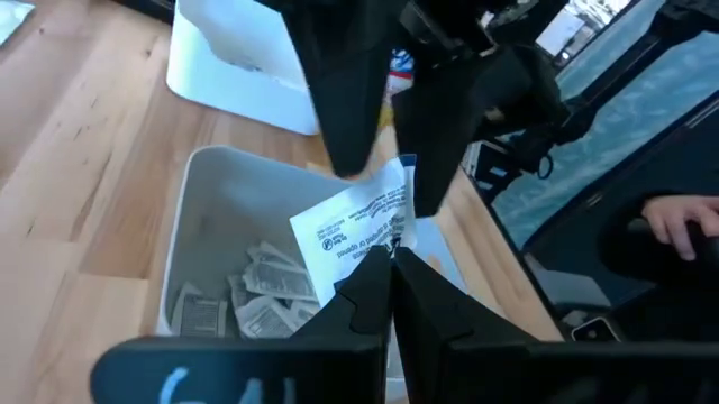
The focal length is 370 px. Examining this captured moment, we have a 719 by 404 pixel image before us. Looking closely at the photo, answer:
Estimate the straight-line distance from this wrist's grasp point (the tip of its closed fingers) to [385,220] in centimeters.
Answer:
1.7

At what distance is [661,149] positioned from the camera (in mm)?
898

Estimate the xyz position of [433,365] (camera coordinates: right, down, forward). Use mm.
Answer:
(13, 30, 69)

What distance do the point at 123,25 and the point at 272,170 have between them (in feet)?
1.072

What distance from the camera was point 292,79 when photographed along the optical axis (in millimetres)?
514

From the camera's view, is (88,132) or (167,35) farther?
(167,35)

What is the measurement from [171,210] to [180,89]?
16.0 cm

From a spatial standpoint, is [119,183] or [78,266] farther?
[119,183]

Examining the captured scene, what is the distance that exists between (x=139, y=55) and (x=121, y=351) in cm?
45.8

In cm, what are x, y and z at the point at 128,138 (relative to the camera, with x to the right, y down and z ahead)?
(-19.8, -5.7, 30.6)

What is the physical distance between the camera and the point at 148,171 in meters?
0.295

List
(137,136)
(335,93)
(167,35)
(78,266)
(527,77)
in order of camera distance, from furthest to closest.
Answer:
(167,35)
(137,136)
(78,266)
(527,77)
(335,93)

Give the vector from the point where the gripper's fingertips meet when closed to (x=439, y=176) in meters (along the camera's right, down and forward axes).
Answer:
(0.019, -0.030, 0.026)

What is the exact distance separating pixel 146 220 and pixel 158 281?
0.052 metres

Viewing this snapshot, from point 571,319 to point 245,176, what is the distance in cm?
43.4

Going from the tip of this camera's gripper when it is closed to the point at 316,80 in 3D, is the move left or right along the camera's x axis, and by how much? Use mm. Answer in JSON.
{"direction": "left", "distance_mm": 25}

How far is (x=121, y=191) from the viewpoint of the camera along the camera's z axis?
27.0 cm

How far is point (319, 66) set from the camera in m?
0.121

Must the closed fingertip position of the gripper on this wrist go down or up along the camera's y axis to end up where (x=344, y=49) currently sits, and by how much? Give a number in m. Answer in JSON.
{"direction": "up", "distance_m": 0.068}

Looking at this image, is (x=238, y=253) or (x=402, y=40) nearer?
(x=402, y=40)

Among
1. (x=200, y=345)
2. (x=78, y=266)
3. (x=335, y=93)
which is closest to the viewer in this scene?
(x=200, y=345)

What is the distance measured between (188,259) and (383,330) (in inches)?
9.07

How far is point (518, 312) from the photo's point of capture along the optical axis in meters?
0.430

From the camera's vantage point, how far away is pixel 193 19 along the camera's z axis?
425 mm

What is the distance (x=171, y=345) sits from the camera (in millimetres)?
35

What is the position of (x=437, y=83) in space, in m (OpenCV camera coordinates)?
(0.034, -0.055, 0.162)

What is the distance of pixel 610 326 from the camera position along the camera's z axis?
0.409m
